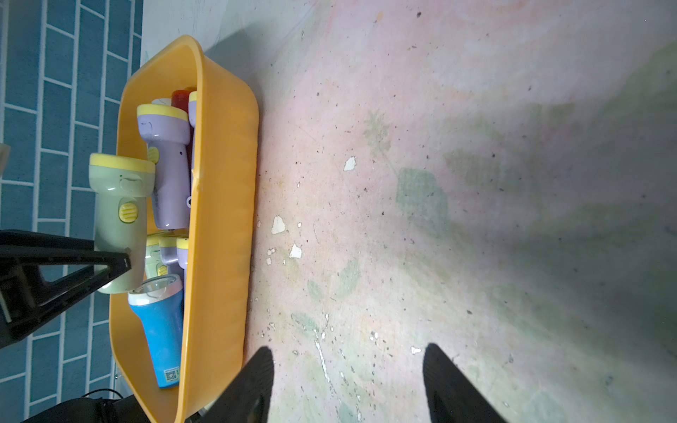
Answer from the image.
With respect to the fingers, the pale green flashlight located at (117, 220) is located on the left.
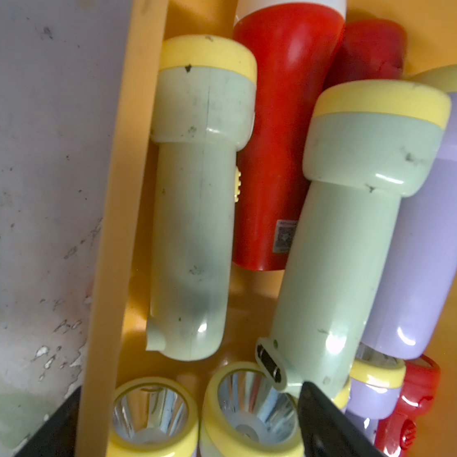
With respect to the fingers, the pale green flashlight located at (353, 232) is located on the right.
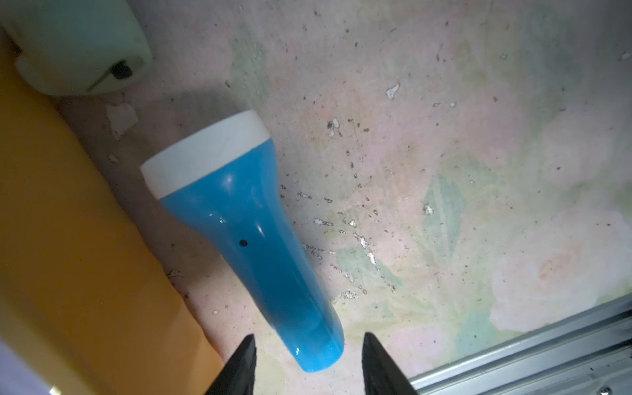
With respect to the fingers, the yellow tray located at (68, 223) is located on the left.
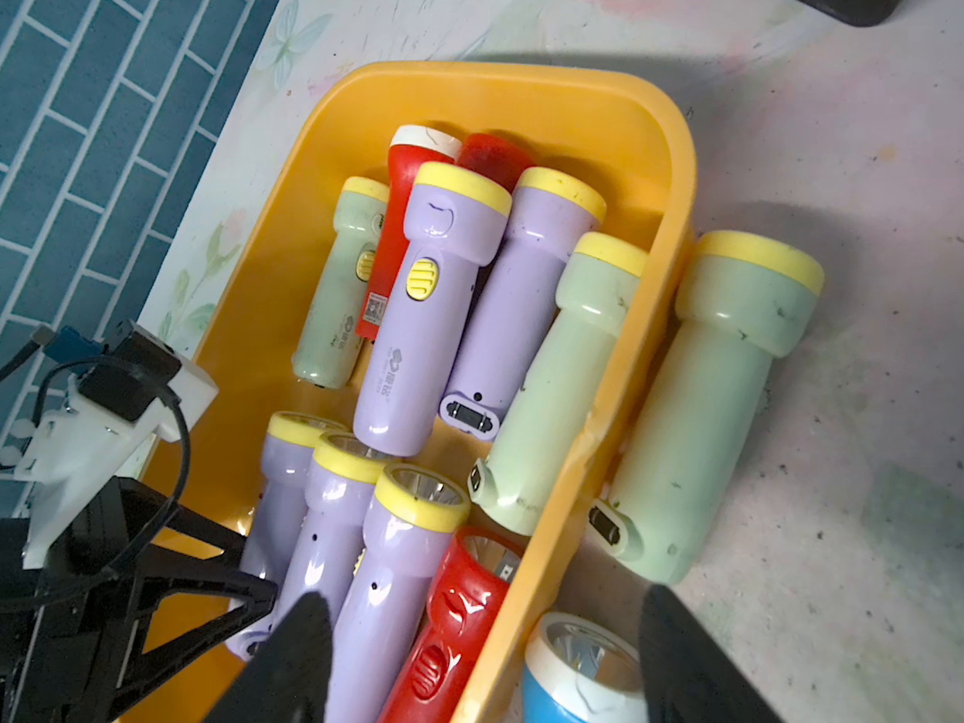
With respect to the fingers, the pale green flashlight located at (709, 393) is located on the right.
